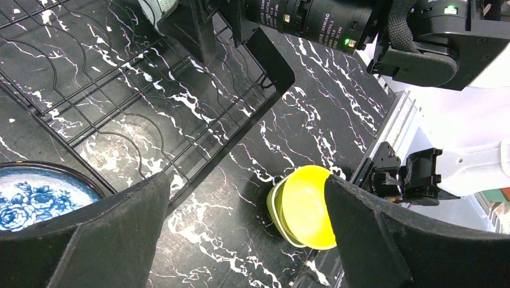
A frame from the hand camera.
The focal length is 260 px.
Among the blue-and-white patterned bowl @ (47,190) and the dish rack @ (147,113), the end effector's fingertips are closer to the blue-and-white patterned bowl.
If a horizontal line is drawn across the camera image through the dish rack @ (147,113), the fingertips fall below it.
